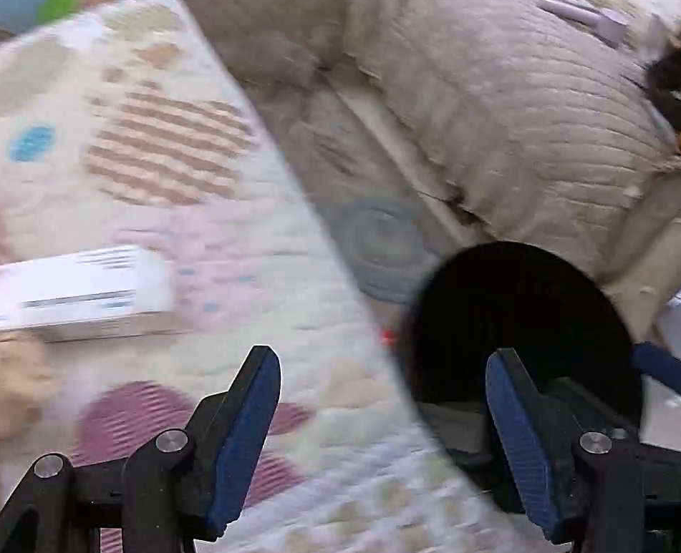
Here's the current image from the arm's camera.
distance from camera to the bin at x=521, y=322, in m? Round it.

Its depth is about 0.36 m.

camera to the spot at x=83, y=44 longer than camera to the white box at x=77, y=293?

Yes.

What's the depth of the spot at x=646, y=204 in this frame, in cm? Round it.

Looks like 56 cm.

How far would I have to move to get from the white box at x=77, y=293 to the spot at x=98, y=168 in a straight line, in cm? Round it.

The distance is about 11 cm.

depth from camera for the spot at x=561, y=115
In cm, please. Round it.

Roughly 63 cm.

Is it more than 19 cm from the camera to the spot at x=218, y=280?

Yes.

